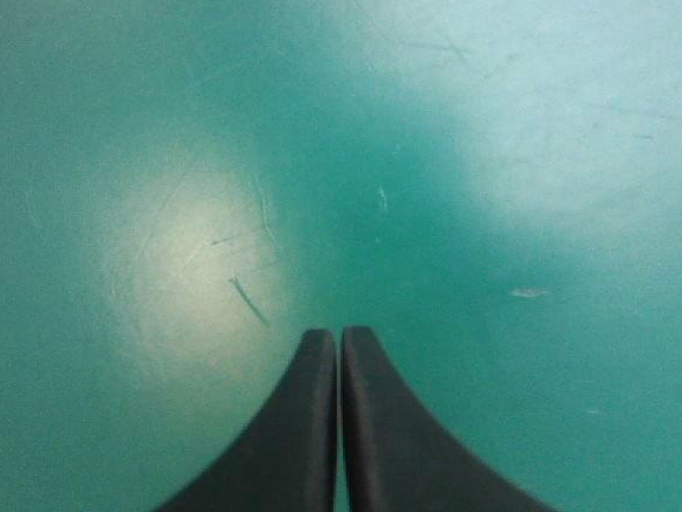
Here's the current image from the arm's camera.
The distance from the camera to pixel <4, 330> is 20.5 cm.
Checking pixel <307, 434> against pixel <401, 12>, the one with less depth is pixel <307, 434>.
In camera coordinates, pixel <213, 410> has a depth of 20.0 cm.
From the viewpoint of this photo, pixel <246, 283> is 18.8 cm away.
